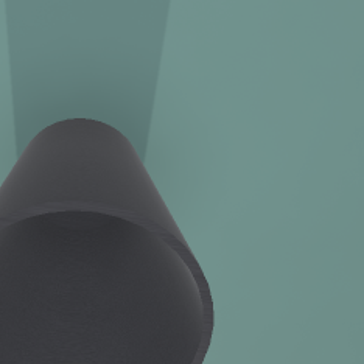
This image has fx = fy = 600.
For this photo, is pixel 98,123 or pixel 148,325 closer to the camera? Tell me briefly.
Pixel 148,325.

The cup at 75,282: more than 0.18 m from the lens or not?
yes

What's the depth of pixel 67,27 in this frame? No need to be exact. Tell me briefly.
I'd say 0.24 m.

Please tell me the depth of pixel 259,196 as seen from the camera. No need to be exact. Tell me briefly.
Close to 0.29 m.

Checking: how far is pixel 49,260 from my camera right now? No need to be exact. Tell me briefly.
Close to 0.25 m.

